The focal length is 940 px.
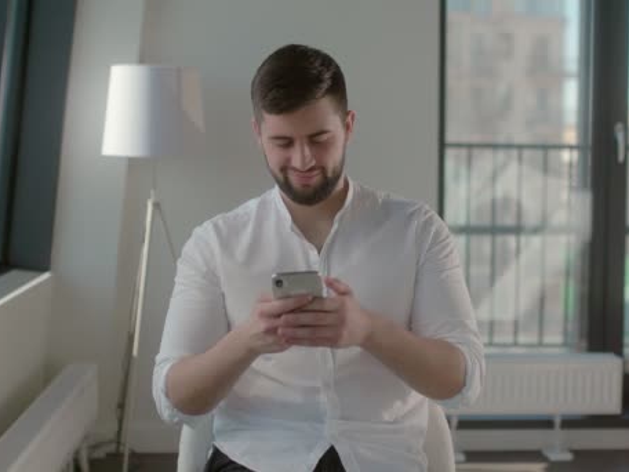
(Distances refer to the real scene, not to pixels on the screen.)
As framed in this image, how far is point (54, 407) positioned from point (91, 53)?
150 centimetres

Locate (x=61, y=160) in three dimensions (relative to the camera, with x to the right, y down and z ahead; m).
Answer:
(-1.03, -0.31, 3.84)

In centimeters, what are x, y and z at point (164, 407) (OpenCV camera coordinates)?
(-29, 33, 183)

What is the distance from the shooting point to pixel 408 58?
407 centimetres

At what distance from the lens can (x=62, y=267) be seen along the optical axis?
12.7ft

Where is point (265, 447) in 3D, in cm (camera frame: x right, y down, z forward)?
(-9, 41, 183)

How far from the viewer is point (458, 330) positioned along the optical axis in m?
1.85

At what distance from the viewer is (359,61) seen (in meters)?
4.06

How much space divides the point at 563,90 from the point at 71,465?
8.77ft

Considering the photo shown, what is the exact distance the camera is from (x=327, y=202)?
2029mm

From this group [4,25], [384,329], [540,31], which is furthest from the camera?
[540,31]

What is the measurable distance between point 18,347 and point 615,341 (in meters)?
2.60

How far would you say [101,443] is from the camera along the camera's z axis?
3.99 meters

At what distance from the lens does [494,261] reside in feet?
15.1

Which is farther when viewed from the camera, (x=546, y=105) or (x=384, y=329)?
(x=546, y=105)

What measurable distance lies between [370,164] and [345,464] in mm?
2435

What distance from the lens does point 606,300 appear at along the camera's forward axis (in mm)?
4265

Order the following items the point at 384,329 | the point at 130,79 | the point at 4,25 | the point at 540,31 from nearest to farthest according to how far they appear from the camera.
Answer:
1. the point at 384,329
2. the point at 4,25
3. the point at 130,79
4. the point at 540,31

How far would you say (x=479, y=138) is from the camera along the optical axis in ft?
14.3

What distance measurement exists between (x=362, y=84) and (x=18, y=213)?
1526 mm

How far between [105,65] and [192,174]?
58 centimetres

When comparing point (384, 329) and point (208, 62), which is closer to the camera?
point (384, 329)
